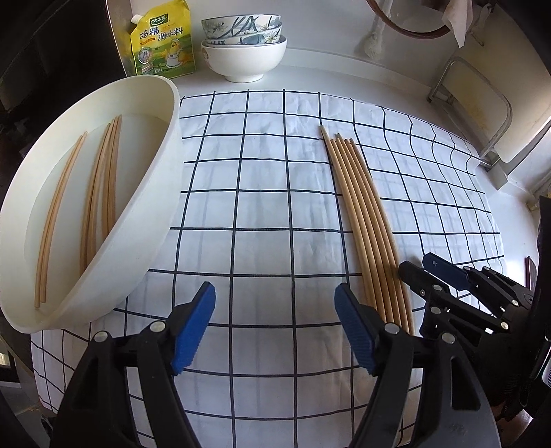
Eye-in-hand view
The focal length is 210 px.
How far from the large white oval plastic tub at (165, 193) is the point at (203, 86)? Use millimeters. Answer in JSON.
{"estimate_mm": 270}
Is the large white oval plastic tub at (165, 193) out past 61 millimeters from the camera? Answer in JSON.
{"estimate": true}
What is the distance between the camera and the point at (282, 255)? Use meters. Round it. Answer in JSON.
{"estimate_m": 0.17}
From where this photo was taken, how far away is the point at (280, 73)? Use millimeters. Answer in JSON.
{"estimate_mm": 305}
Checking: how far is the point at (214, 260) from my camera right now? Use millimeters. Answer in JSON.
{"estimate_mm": 162}
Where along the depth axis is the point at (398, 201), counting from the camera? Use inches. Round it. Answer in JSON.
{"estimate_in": 8}
